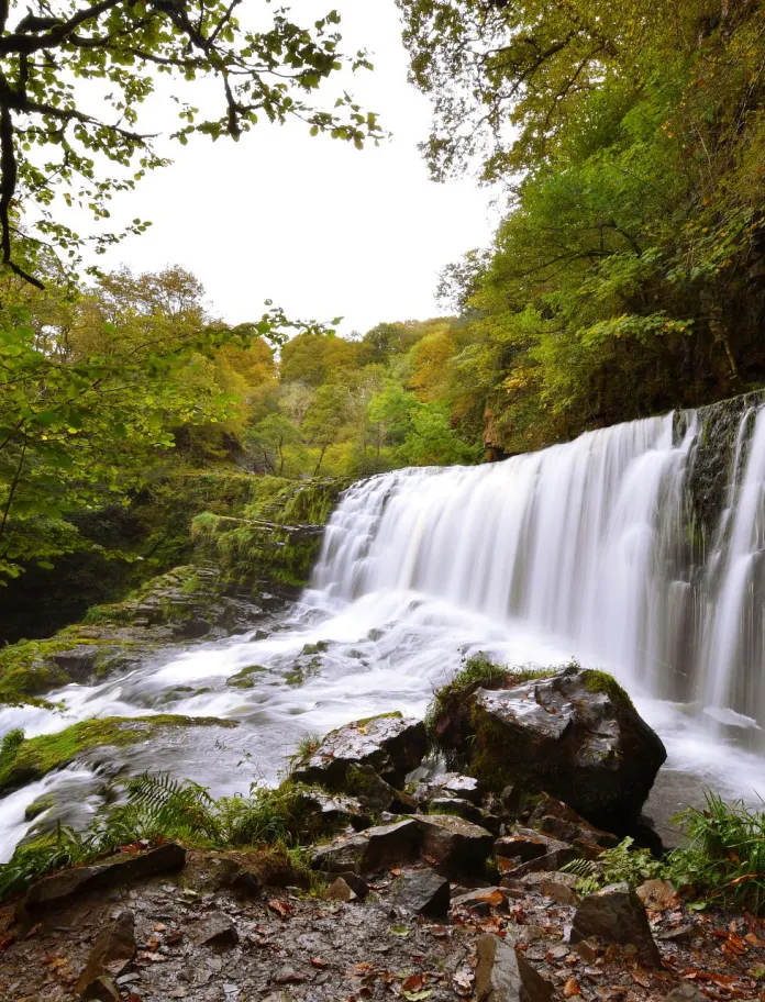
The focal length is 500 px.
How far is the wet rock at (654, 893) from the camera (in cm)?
269.1
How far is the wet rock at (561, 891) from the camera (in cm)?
278.5
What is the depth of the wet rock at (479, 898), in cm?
273.0
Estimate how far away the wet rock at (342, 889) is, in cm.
268.6
